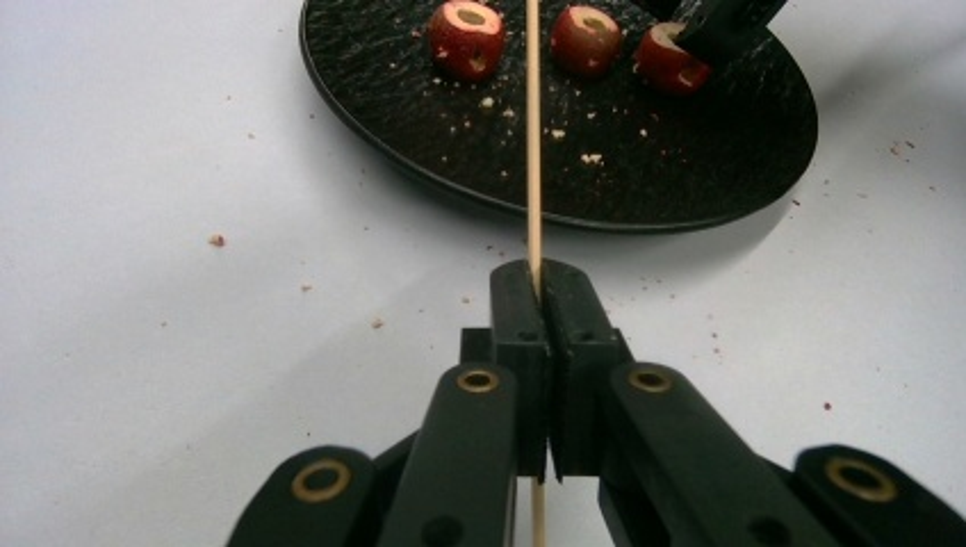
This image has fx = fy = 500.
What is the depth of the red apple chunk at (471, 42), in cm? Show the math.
Real size ≈ 2.9 cm
Endpoints: (429, 28), (503, 53)
Size in the image = √((503 − 429)² + (53 − 28)²) = 78 px
Distance = focal length × real size ÷ size in the image = 500 × 2.9 ÷ 78 = 18.6 cm
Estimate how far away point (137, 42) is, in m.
0.197
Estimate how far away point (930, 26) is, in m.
0.310
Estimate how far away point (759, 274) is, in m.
0.172
